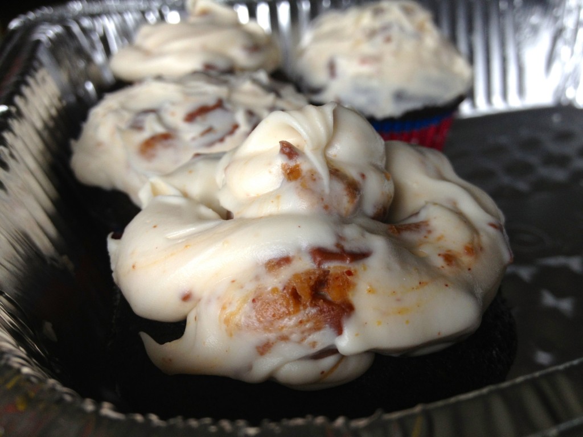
- Would a 1 in slot accommodate the frosted cupcake at (310, 277) widthwise?
- no
- What depth does the camera see the frosted cupcake at (310, 277) at?
- The estimated depth of the frosted cupcake at (310, 277) from the camera is 6.2 in.
- Length of the chocolate cupcake base at (292, 404)?
- The actual length of the chocolate cupcake base at (292, 404) is close to 2.9 in.
- Between the frosted cupcake at (310, 277) and the chocolate cupcake base at (292, 404), what's the distance?
- distance from the frosted cupcake at (310, 277) to the chocolate cupcake base at (292, 404) is roughly 0.9 in
